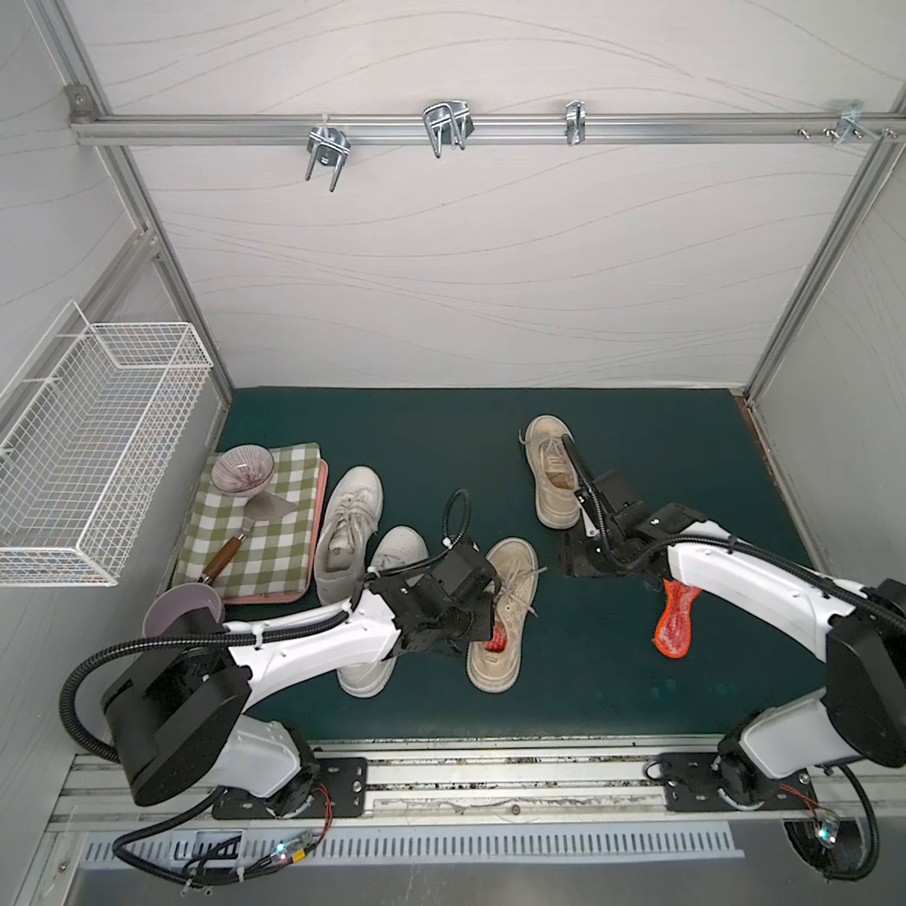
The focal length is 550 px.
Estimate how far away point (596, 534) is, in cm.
75.7
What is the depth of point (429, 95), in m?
0.81
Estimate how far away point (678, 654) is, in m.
0.86
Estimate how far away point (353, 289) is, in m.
1.05
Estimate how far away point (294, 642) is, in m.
0.50
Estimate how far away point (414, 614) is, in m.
0.61
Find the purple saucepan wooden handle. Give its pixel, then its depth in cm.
(166, 611), 86.8 cm
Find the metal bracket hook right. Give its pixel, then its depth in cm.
(851, 125), 77.5 cm
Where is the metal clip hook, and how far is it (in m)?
(575, 124), 0.796 m
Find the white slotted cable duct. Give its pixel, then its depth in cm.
(285, 848), 69.8 cm
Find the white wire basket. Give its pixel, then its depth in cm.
(53, 484), 69.1 cm
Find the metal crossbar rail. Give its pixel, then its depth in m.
(84, 129), 0.784 m
